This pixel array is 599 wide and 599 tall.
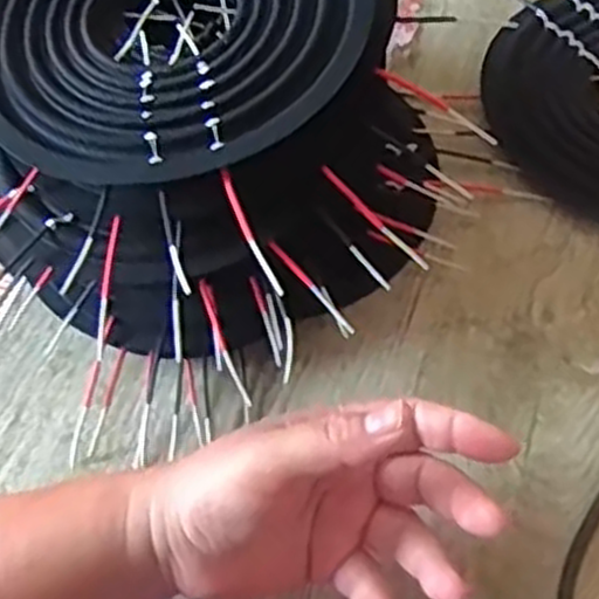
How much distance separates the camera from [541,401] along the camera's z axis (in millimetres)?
441

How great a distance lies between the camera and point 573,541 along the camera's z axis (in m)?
0.409

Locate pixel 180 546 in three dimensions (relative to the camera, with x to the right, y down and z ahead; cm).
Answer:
(-4.5, 9.2, 34.7)

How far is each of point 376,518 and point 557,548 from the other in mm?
93

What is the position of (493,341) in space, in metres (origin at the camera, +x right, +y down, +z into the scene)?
(0.097, 0.020, 0.456)

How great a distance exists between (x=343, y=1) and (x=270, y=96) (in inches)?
2.21

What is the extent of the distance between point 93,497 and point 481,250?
0.241 m

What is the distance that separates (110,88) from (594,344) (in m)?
0.266

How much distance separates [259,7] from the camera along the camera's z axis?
1.221ft

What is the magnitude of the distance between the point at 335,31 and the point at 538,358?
19.5cm

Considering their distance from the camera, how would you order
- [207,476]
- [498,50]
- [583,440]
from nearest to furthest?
[207,476] → [583,440] → [498,50]

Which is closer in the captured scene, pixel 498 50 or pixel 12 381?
pixel 12 381

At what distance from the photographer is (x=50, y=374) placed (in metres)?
0.456

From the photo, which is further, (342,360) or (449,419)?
(342,360)

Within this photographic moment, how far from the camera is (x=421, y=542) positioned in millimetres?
355

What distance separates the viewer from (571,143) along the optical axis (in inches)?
19.81

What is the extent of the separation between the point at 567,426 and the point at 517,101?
0.193 m

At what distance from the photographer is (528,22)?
1.753ft

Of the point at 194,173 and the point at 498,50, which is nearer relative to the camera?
the point at 194,173

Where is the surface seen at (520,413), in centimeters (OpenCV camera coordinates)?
(10.5, 5.3, 43.8)

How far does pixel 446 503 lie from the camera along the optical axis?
347 mm

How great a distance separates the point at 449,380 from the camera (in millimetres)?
446

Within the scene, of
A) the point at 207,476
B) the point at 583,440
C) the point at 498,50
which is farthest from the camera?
the point at 498,50
